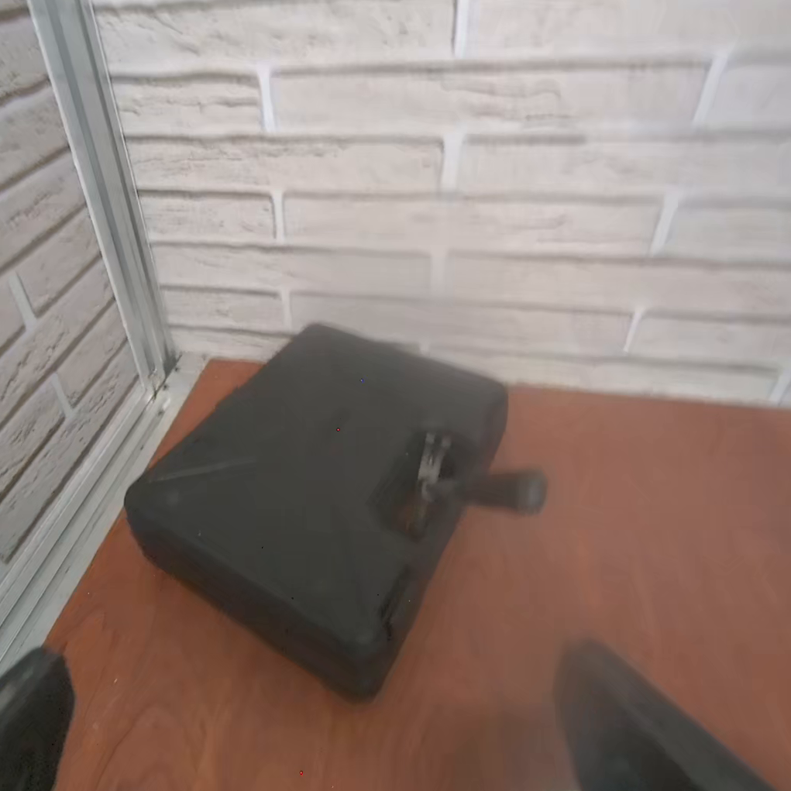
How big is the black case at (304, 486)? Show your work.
Actual size ≈ 21.8 cm
Endpoints: (239, 620), (375, 341)
Size in the image = sqrt((375 - 239)^2 + (620 - 341)^2) = 310 px
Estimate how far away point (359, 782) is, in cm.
26.1
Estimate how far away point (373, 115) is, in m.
0.410
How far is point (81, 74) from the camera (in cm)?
41.6
